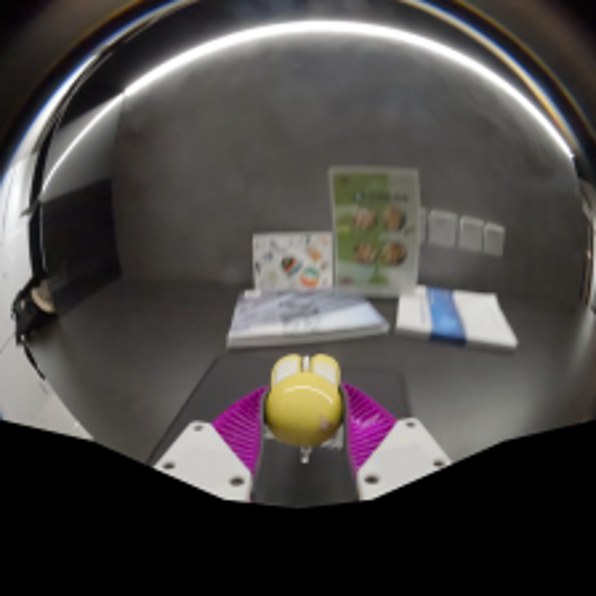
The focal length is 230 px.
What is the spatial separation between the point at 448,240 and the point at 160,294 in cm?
85.8

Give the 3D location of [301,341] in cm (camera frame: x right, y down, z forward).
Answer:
(0.6, 8.0, 41.2)

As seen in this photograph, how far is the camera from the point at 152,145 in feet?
1.85

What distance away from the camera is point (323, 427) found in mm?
116

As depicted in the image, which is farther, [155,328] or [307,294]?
[307,294]

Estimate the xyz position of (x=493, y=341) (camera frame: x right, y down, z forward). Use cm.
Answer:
(39.6, 9.1, 33.7)

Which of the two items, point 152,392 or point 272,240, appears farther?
point 272,240

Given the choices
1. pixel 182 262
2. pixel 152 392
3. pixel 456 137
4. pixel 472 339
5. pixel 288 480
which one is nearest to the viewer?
pixel 288 480

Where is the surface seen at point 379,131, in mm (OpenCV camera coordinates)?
(212, -435, 467)

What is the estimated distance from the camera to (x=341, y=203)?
0.50 metres

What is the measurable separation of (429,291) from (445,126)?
1.616ft

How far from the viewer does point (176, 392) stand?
11.27 inches

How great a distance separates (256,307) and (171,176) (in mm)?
538

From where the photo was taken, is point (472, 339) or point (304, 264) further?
point (304, 264)

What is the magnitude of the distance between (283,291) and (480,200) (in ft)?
2.10

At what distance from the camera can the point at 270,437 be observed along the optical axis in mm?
230

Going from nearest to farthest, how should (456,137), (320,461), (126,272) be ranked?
(320,461)
(456,137)
(126,272)

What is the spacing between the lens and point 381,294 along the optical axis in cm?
56.6

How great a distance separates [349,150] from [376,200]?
168 millimetres

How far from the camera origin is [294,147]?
20.74 inches

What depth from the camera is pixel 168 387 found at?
0.966 ft

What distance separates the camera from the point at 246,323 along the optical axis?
17.74 inches

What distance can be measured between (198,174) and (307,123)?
0.36 m
